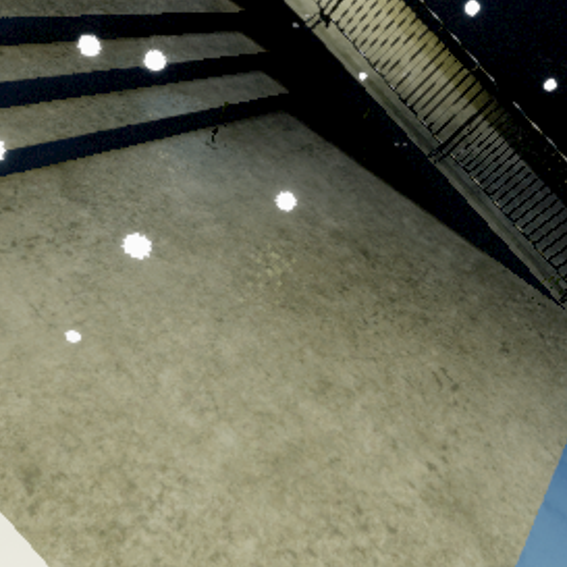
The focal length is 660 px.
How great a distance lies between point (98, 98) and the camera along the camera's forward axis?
6033 millimetres

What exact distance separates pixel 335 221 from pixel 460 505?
3.14 meters

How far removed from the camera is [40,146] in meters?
5.13

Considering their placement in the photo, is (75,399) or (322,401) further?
(322,401)

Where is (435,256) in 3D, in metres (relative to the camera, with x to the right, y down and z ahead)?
(1.54, -0.27, 7.03)

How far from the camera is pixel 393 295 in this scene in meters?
6.10

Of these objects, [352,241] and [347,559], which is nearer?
[347,559]

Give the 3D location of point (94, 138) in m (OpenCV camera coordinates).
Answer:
(-1.63, -1.23, 5.62)

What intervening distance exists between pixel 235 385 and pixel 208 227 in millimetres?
1745

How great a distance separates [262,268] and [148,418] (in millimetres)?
2003

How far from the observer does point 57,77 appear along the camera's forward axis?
554 centimetres

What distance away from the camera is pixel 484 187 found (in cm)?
763

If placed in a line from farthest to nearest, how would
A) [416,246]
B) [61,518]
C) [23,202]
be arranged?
[416,246] > [23,202] > [61,518]

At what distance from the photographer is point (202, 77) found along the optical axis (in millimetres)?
7342

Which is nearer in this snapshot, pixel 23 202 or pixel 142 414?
pixel 142 414

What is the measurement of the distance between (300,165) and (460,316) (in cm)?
238

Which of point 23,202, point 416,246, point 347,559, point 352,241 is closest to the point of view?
point 347,559

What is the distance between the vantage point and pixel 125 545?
322cm

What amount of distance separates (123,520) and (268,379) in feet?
5.09

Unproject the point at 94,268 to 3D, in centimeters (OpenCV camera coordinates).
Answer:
(-136, -10, 465)

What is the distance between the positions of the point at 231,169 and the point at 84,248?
7.31 ft

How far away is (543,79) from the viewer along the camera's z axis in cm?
1003

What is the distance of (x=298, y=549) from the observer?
365 cm
